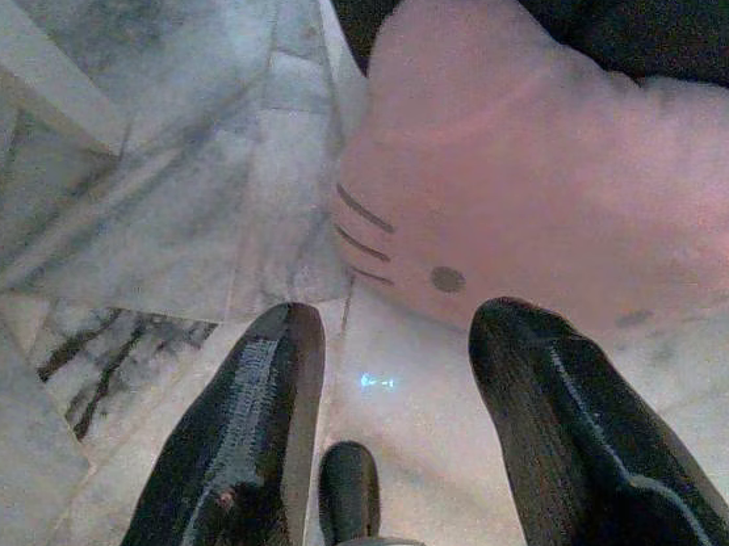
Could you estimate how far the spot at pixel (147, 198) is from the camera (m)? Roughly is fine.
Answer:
0.68 metres
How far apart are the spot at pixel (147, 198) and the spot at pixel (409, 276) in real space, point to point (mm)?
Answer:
362 millimetres
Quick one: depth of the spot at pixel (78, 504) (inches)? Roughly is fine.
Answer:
25 inches
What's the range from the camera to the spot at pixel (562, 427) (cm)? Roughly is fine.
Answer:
6 centimetres
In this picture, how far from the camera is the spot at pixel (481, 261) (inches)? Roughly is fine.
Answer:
19 inches
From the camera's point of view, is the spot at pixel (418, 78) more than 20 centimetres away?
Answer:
yes
